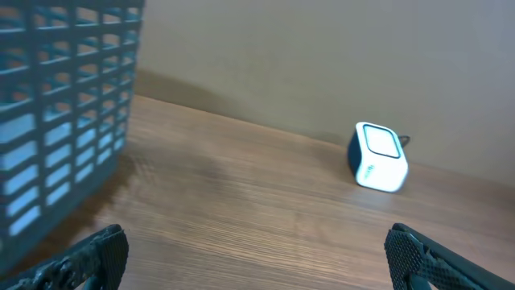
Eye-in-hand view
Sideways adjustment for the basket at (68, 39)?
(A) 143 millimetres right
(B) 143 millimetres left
B
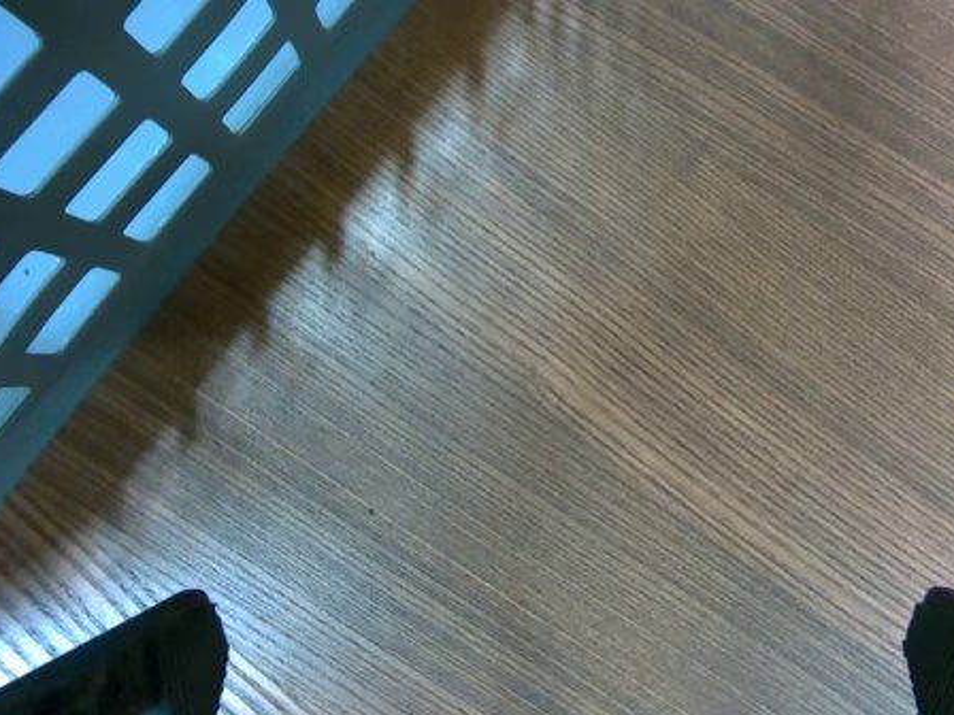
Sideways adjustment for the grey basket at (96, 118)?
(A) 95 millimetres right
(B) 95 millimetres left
B
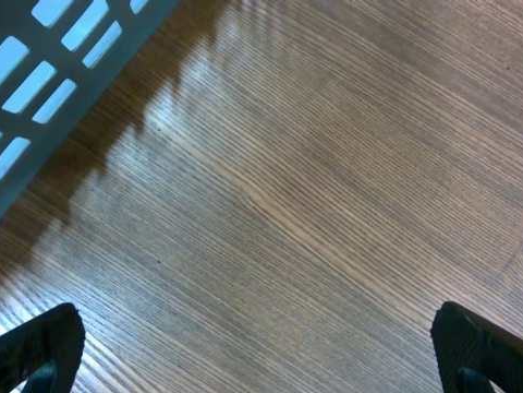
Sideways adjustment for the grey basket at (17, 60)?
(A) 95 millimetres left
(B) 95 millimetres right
A
